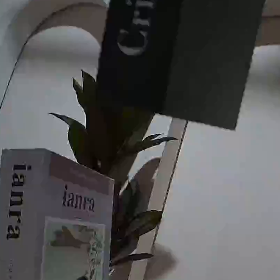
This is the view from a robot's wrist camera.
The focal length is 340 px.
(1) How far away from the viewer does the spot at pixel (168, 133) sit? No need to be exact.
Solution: 1.6 meters
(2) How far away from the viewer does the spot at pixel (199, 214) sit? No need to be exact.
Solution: 1.6 meters
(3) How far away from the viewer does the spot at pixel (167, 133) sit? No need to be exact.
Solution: 1.6 meters
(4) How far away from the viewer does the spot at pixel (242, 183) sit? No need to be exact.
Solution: 1.6 meters
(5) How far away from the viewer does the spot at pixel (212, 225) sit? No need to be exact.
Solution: 1.6 meters
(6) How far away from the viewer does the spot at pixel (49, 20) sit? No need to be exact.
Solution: 2.5 meters
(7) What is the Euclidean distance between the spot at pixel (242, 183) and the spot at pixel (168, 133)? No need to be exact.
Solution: 0.4 meters
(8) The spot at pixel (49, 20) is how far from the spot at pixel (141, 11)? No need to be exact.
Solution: 2.5 meters
